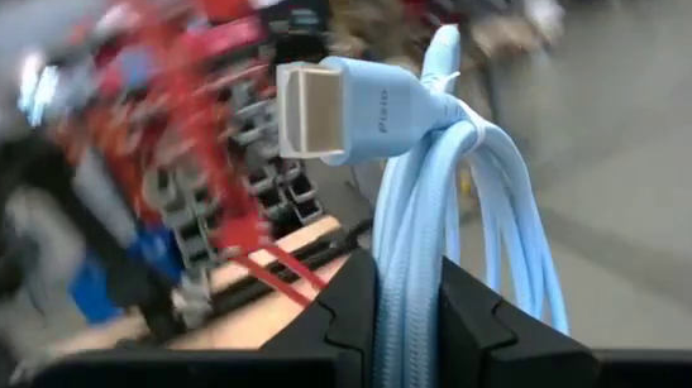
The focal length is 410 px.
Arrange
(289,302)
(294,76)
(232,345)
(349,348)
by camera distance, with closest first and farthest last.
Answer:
(349,348) → (294,76) → (232,345) → (289,302)

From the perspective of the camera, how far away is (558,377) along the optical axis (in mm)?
40

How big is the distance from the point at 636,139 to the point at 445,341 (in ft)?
11.709

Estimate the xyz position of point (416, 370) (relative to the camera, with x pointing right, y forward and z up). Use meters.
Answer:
(0.013, 0.075, -0.033)

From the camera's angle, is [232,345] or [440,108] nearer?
[440,108]

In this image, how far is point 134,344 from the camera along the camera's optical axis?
72.6cm

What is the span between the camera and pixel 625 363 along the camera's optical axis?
1.33 inches

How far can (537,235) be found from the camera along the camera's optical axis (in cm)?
13.1

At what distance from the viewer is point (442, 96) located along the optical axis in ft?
0.327

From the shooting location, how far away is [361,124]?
0.083 meters

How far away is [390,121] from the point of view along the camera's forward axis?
0.286 feet

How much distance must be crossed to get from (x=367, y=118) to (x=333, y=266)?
752mm

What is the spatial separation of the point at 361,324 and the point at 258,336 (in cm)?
67.8

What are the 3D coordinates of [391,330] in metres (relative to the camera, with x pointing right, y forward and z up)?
(0.009, 0.077, -0.026)

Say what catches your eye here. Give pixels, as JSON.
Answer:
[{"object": "coiled USB cable", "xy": [451, 205]}]

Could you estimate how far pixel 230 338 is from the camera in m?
0.700

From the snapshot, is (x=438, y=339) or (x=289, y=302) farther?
(x=289, y=302)
